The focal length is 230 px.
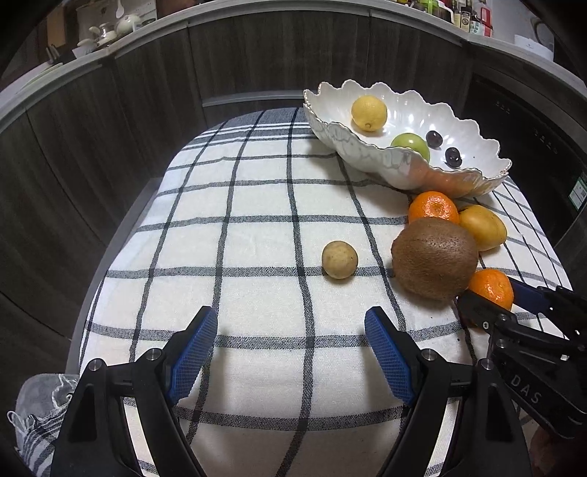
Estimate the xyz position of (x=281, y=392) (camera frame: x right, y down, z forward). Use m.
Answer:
(-0.005, 0.082, 0.111)

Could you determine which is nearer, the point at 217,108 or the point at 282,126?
the point at 282,126

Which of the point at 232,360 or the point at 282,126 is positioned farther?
the point at 282,126

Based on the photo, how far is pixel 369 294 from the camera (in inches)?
5.89

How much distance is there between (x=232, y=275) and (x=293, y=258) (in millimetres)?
47

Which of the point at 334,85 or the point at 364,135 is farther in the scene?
the point at 334,85

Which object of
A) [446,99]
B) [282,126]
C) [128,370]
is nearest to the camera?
[128,370]

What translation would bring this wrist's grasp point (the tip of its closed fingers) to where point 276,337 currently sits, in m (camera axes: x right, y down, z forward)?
(-0.009, 0.020, 0.002)

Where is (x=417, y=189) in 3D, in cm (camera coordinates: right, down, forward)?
(12.0, -5.7, 18.5)

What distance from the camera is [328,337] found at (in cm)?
13.2

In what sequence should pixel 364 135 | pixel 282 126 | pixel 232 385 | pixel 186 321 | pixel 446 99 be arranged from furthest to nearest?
pixel 446 99 → pixel 282 126 → pixel 364 135 → pixel 186 321 → pixel 232 385

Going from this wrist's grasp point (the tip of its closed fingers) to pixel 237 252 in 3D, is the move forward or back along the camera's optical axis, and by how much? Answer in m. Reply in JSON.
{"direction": "forward", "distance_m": 0.043}

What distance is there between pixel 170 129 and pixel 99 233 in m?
0.51

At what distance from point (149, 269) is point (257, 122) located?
0.966 feet

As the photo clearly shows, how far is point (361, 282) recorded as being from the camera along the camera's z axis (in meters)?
0.16

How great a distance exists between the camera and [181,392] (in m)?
0.06

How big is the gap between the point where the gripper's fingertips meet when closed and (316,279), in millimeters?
36

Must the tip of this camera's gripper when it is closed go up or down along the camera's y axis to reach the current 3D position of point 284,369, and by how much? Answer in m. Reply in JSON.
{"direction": "down", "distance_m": 0.036}

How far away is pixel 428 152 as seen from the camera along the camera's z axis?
0.20 metres

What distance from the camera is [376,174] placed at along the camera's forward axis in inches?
7.91

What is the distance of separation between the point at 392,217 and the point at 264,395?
181 millimetres

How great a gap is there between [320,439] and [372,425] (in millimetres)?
31

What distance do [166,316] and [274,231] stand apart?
0.11 m

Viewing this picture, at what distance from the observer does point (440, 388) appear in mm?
53

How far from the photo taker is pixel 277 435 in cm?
9.4

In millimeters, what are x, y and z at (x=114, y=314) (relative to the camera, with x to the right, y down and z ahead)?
(-144, 53, 137)

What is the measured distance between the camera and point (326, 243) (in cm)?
17.8
